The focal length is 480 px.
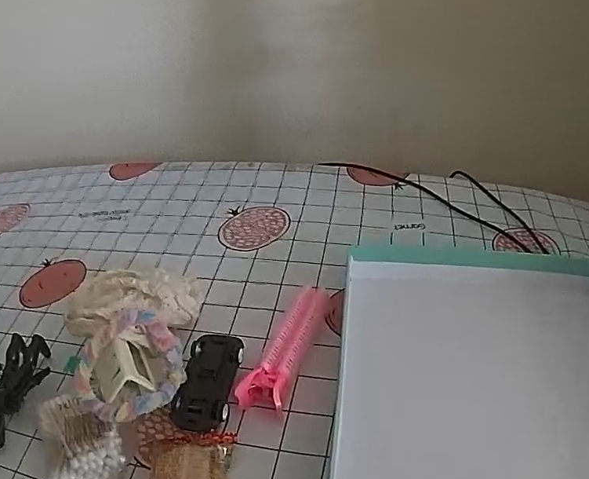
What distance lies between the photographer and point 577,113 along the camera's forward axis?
1.579ft

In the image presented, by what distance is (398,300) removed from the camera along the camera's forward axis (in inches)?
14.15

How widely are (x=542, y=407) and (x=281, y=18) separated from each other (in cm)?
45.8

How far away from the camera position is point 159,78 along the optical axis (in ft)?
1.893

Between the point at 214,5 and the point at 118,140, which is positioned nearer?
the point at 214,5

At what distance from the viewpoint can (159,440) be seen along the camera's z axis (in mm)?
255

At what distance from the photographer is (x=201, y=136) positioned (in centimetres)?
61.8

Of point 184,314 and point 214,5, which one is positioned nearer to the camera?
point 184,314

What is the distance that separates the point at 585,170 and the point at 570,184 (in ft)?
0.089

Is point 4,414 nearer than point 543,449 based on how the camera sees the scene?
No

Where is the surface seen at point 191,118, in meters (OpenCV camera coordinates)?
(-0.129, -0.160, 0.605)

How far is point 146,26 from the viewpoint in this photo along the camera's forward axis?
21.09 inches

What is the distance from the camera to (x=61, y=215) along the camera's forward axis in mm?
503

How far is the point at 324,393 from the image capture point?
11.91 inches

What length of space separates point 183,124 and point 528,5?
44.0 cm

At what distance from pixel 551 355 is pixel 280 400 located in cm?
20.0

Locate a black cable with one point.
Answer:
(481,220)

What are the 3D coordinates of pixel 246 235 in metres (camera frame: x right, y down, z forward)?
(-0.043, -0.004, 0.442)
